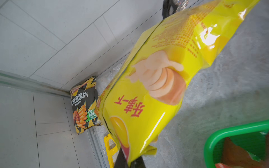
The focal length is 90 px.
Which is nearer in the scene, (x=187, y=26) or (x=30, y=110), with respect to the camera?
(x=187, y=26)

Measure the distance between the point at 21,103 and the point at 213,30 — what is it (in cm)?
43.7

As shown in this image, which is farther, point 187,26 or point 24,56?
point 24,56

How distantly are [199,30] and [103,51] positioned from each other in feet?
1.335

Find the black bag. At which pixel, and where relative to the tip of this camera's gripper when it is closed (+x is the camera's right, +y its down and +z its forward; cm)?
(84, 104), offset (-18.9, 1.4, 29.0)

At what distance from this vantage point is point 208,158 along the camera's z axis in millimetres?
220

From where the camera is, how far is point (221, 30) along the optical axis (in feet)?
0.298

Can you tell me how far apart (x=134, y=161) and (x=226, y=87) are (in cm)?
41.4

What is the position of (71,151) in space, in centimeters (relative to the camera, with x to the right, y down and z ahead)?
(-20.9, 21.2, 33.3)

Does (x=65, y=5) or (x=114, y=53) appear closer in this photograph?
(x=65, y=5)

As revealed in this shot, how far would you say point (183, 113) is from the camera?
0.336 metres

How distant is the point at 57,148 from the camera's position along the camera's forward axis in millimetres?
297

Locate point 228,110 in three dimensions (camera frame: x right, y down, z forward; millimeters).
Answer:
(316, 68, 304)

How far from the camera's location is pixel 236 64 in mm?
326

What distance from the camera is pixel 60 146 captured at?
1.005 feet

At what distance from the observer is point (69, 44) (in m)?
0.349

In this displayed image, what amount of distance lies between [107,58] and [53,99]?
274mm

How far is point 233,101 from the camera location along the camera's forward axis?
305 millimetres

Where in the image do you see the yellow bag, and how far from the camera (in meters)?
(160, 72), 0.080 meters
